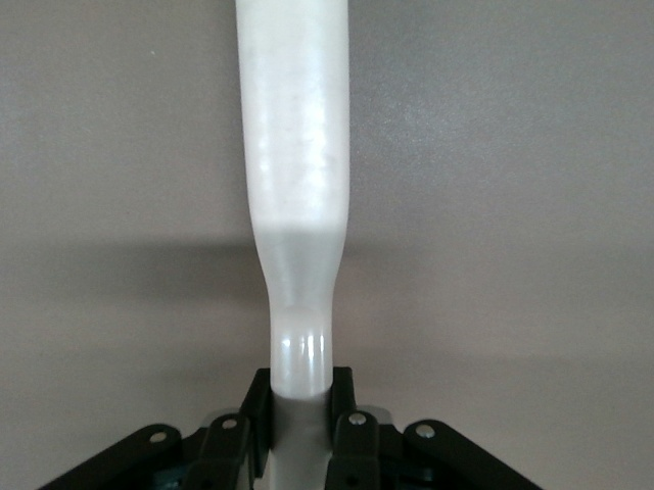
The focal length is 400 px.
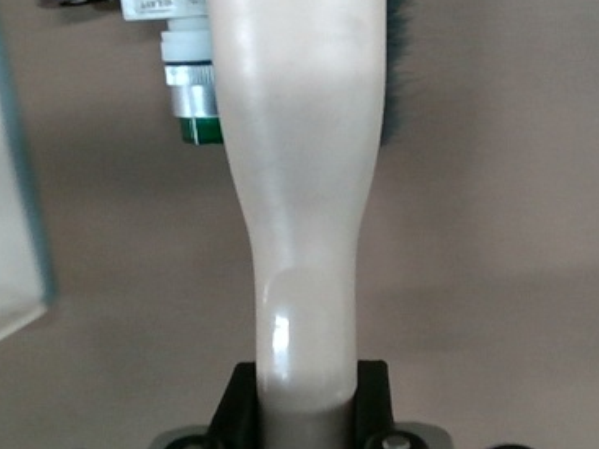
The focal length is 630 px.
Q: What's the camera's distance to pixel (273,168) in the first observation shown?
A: 13.4 cm
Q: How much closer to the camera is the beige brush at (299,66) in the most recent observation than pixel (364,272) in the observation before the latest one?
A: 5.9 cm
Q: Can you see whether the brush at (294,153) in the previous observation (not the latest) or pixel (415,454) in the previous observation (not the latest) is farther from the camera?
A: The brush at (294,153) in the previous observation (not the latest)
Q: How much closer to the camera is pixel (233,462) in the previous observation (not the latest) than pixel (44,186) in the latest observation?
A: 12.3 cm
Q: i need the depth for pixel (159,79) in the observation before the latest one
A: 18.2 cm
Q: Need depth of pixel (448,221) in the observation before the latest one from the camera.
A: 18.9 cm
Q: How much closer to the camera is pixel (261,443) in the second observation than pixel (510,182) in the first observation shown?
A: 3.1 cm
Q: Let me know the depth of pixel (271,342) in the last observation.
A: 14.9 cm
